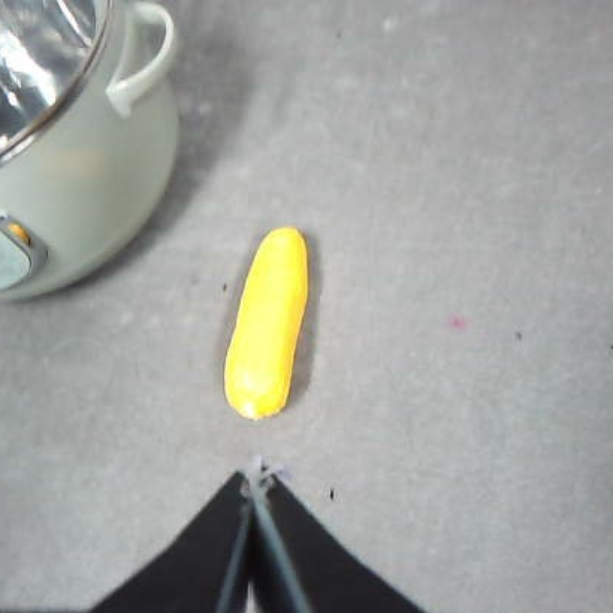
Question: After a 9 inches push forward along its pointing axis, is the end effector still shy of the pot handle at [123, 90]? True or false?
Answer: true

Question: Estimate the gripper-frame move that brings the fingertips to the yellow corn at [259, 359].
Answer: left 0.1 centimetres, down 7.7 centimetres, forward 27.5 centimetres

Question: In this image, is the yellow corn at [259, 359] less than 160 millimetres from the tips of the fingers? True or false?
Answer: false

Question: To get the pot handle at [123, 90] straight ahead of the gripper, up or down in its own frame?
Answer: up

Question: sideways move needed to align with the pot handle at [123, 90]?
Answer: left 8.2 centimetres

